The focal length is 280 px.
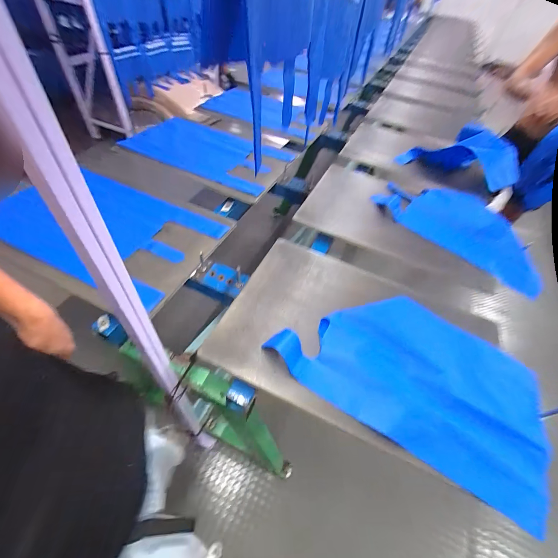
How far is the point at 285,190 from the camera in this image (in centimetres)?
101.5

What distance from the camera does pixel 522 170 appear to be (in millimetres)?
1249

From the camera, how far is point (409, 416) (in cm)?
51.9

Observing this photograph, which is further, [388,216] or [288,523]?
[288,523]

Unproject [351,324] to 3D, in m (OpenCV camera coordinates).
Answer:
(0.159, 0.100, 0.610)

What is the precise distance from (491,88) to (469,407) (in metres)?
2.17

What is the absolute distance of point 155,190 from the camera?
103.1 centimetres

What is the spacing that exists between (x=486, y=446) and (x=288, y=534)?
91.1 centimetres

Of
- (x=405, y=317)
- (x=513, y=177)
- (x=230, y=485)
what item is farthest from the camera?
(x=230, y=485)

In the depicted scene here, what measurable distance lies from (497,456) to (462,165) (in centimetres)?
108.6

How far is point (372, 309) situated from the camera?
0.64 metres

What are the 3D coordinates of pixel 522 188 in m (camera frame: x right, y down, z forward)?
(1.142, -0.425, 1.296)

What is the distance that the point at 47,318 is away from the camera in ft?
1.37

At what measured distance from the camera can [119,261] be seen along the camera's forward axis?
0.32 m

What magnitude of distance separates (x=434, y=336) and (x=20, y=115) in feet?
2.35

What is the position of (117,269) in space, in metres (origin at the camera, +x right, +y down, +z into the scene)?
(-0.191, -0.011, 0.327)

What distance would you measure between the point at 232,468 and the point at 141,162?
4.143 feet

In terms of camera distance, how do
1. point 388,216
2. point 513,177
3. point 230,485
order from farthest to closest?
point 230,485 → point 513,177 → point 388,216

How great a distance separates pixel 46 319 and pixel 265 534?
45.07 inches

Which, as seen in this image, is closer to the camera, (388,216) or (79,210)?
(79,210)

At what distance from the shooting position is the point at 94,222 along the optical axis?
0.27m

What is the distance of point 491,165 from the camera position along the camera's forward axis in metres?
0.98

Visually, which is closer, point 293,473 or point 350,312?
point 350,312
